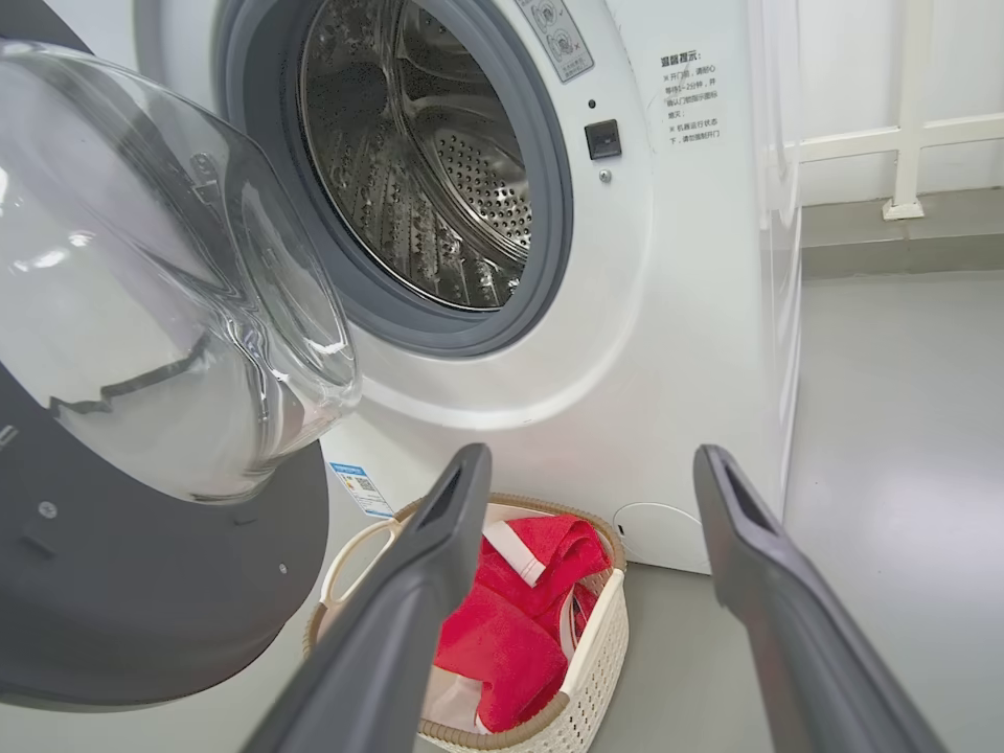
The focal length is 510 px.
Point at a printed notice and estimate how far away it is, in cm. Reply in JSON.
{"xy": [689, 97], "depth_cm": 28.2}
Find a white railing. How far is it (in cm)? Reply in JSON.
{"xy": [974, 132], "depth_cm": 87.8}
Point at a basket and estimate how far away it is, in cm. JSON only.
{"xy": [583, 714], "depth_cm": 38.6}
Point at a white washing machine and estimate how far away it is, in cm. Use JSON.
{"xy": [592, 351], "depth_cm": 43.0}
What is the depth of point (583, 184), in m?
0.354
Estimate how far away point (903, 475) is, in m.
0.597
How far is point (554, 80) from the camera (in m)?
0.320
